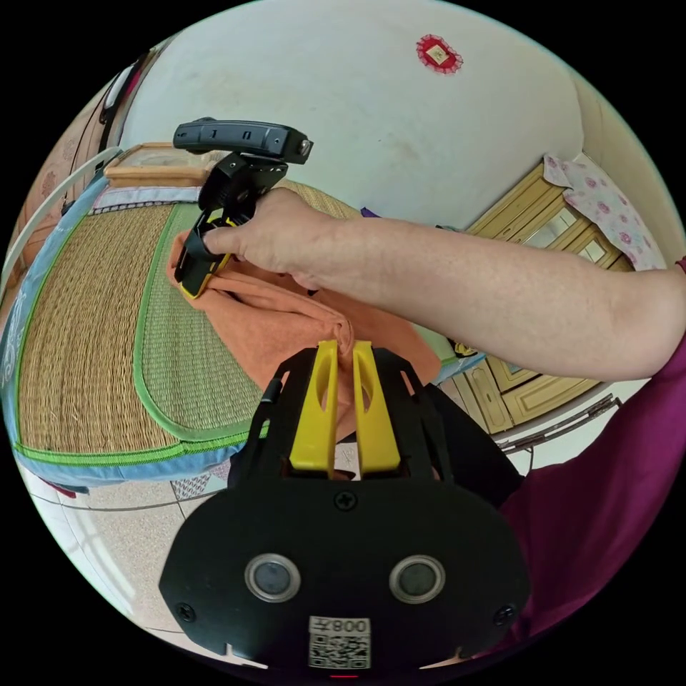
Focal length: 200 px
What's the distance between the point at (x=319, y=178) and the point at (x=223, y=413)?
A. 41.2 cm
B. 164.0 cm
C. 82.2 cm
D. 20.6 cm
B
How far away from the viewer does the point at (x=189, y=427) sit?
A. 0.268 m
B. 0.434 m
A
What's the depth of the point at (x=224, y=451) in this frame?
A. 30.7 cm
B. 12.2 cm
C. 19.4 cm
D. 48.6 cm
A
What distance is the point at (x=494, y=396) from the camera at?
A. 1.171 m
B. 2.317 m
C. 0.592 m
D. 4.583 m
B
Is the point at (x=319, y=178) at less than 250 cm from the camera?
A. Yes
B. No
A
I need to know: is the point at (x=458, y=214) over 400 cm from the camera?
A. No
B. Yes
A
